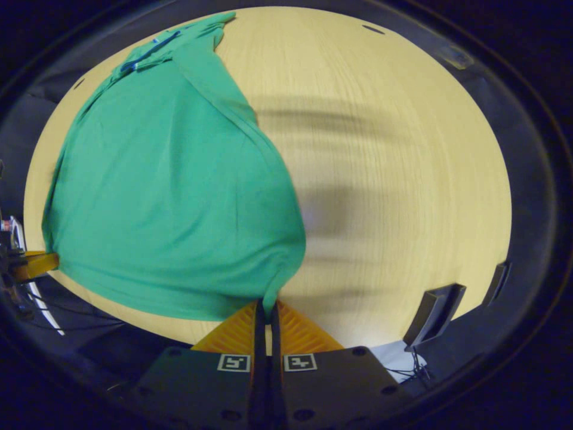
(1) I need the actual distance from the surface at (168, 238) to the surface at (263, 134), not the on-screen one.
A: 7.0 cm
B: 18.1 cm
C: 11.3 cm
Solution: C
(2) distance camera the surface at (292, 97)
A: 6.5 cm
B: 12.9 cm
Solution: B
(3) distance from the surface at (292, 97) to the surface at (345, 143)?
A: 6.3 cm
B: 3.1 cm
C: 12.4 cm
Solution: A
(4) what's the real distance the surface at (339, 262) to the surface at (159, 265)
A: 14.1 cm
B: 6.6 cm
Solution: A
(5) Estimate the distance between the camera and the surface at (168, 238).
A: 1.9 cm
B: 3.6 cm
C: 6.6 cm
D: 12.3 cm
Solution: D
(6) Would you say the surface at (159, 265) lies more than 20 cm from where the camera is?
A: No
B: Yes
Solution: A
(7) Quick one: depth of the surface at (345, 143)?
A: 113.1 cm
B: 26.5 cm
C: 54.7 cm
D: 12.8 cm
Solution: D
